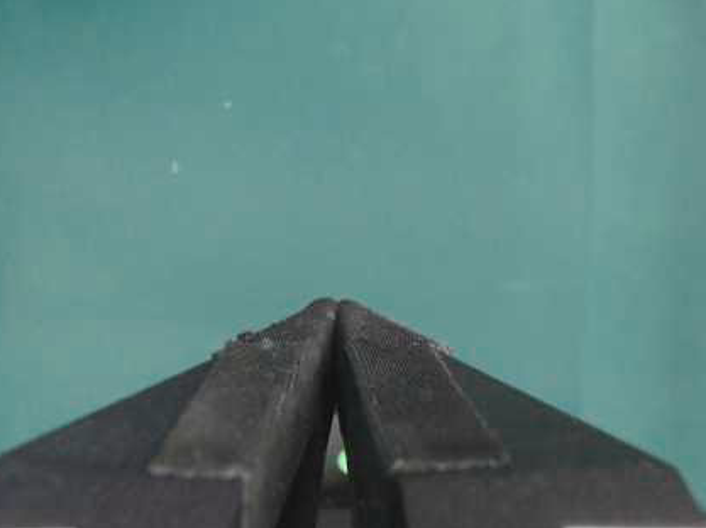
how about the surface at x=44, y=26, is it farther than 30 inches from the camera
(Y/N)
N
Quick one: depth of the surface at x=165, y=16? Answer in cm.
roughly 39.1 centimeters
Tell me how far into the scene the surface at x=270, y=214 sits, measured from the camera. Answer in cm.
roughly 40.8 centimeters
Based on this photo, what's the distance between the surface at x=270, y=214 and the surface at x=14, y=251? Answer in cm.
roughly 10.0 centimeters
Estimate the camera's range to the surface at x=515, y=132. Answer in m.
roughly 0.401 meters
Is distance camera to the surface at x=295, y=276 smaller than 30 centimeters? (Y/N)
N
